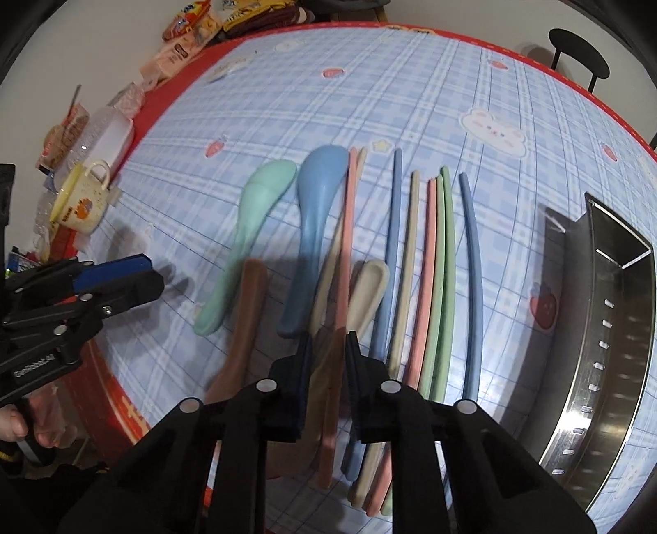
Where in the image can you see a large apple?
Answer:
not visible
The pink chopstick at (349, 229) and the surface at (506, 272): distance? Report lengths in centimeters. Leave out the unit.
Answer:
10.7
